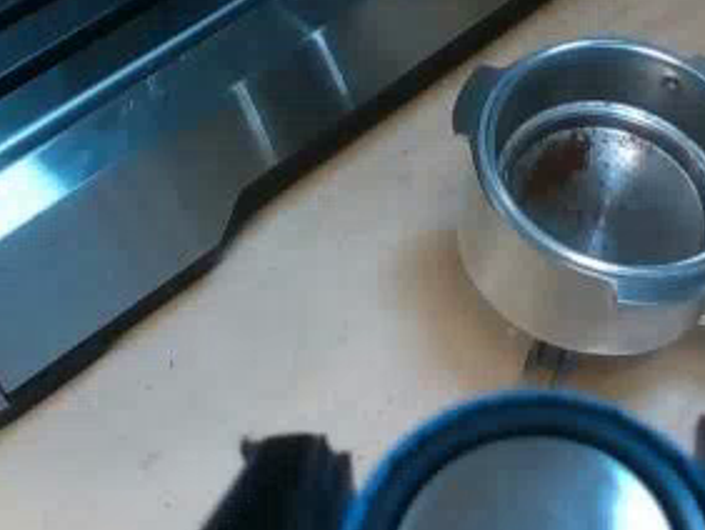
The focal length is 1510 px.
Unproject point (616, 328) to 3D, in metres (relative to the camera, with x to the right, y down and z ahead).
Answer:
(0.050, 0.012, 0.284)

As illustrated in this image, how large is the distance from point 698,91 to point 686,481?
0.721ft

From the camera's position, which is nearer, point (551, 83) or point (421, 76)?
point (551, 83)

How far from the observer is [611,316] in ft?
0.920

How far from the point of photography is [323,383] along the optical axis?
338 mm

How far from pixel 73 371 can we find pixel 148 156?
57 millimetres

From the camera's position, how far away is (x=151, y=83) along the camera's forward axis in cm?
31.8

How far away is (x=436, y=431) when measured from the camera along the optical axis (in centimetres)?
9.6

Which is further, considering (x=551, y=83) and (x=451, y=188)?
(x=451, y=188)

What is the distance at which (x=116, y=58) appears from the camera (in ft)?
1.050

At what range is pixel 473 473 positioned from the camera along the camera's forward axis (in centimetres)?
9.4

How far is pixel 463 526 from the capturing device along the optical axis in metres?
0.092

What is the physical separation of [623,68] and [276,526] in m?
0.224

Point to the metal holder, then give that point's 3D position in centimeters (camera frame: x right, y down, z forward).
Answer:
[616,196], at (5.4, -1.4, 30.8)

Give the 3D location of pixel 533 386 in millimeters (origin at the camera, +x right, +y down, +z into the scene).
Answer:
(40, 27, 334)

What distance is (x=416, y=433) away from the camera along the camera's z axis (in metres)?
0.096

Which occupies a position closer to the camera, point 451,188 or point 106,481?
point 106,481

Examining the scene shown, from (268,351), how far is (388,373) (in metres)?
0.028
